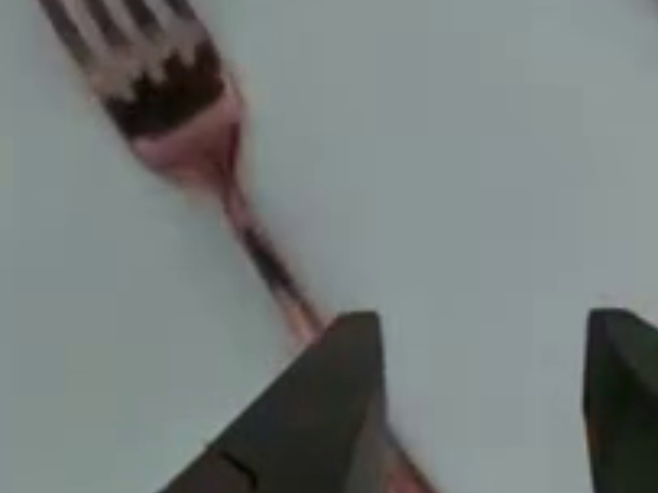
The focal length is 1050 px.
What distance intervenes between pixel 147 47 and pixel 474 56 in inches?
2.65

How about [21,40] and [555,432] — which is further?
[555,432]

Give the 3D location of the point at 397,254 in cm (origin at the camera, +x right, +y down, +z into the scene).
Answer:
(1.4, 0.1, 22.0)

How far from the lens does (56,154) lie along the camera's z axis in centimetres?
20.9

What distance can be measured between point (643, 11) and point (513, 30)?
0.097 ft

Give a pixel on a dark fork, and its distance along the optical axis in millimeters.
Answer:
[189, 134], 212 millimeters

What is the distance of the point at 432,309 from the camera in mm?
222

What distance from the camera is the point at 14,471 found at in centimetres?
21.2

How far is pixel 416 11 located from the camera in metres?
0.217

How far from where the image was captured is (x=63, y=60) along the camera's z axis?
0.207 m

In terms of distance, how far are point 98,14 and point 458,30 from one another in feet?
0.240

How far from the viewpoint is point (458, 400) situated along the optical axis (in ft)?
0.735

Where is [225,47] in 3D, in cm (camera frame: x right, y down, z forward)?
(-2.1, -4.0, 21.2)

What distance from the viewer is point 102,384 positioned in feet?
0.700

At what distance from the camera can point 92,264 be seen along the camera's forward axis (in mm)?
211

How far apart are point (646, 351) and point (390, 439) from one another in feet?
0.437

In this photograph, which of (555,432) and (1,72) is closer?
(1,72)
